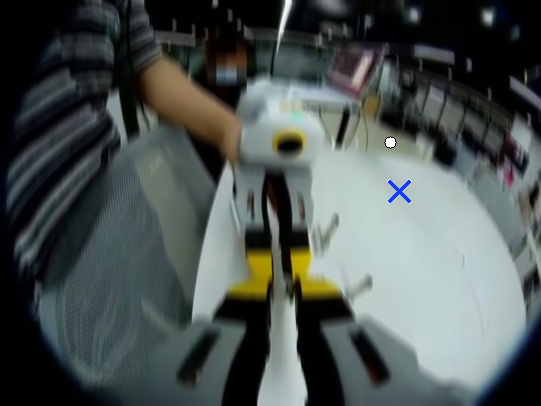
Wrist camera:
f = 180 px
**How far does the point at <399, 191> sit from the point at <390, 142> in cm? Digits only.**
374

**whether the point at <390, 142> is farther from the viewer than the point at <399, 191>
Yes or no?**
yes

